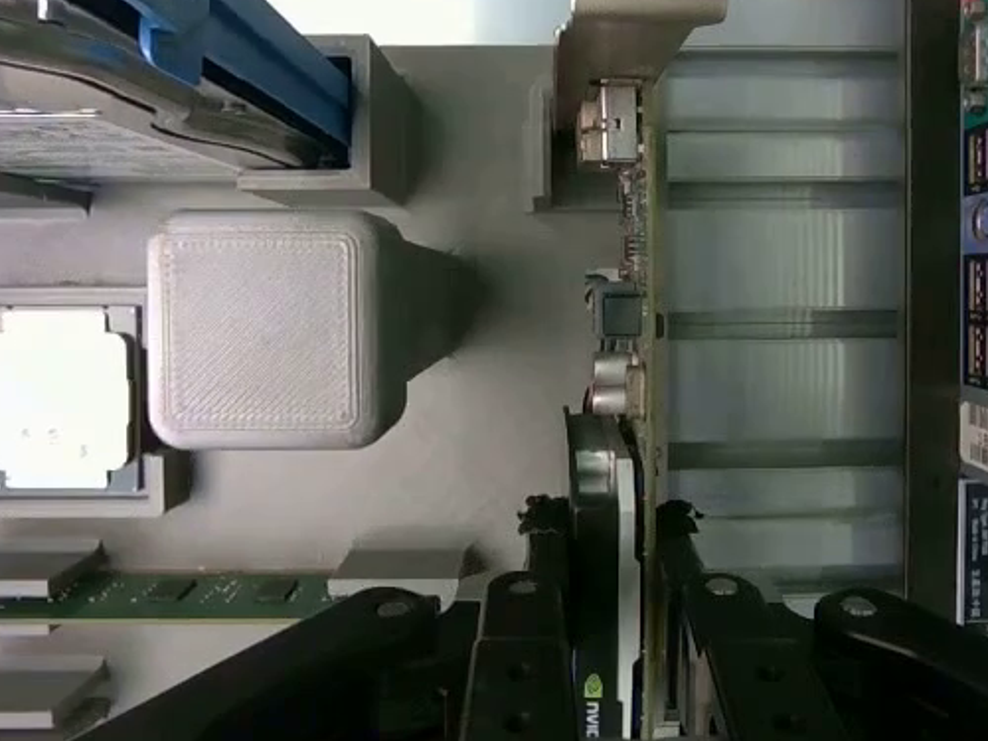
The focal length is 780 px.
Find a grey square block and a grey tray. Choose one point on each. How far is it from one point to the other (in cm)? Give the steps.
Grey square block: pixel (263, 329), depth ~ 9.0 cm
Grey tray: pixel (477, 465), depth ~ 23.3 cm
Offset across the image ~ 4.8 cm
Depth offset = 23.3 - 9.0 = 14.3 cm
Distance = sqrt(offset across the image**2 + depth offset**2) = sqrt(4.8**2 + 14.3**2) = 15.1 cm
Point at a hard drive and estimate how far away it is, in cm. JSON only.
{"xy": [54, 89], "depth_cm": 11.0}
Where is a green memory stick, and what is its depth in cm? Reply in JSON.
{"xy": [135, 591], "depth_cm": 21.8}
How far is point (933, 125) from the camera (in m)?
0.22
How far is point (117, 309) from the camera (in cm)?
21.7
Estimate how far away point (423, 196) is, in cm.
23.1
